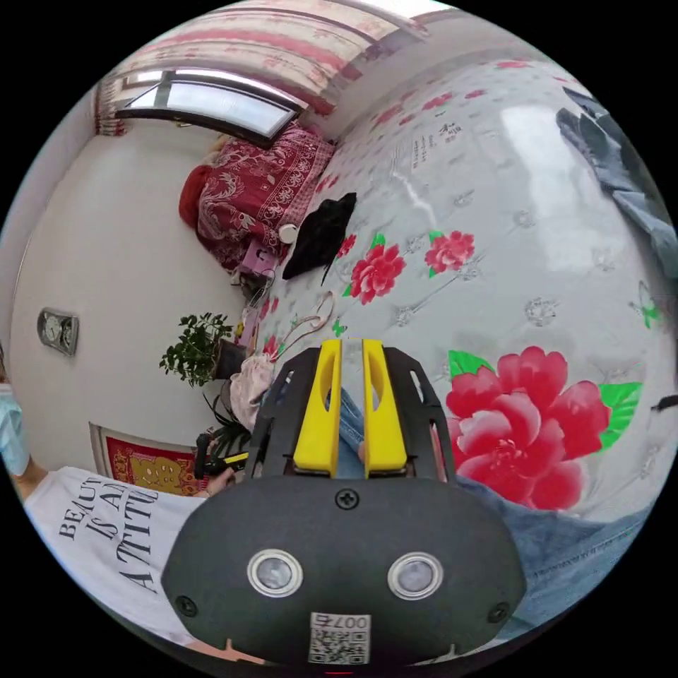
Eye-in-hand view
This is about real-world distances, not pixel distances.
Q: What's the distance between pixel x=195, y=246 and pixel x=258, y=281?
A: Just about 66.8 cm.
Q: Give an estimate of the distance between pixel x=293, y=308 and pixel x=209, y=266.
A: roughly 109.6 cm
Q: For the log: distance between pixel x=345, y=188 and pixel x=356, y=334?
A: I'd say 67.6 cm.
Q: Which is the more distant of pixel x=483, y=285 and pixel x=356, y=334?
A: Probably pixel x=356, y=334.
Q: Under 100 cm from the camera, pixel x=345, y=188? (Y/N)
A: Y
Q: What distance is pixel x=293, y=308 from the camera at?
A: That's 69.7 cm.
Q: Tell me if pixel x=195, y=246 is beyond 200 cm from the camera. (Y/N)
A: N
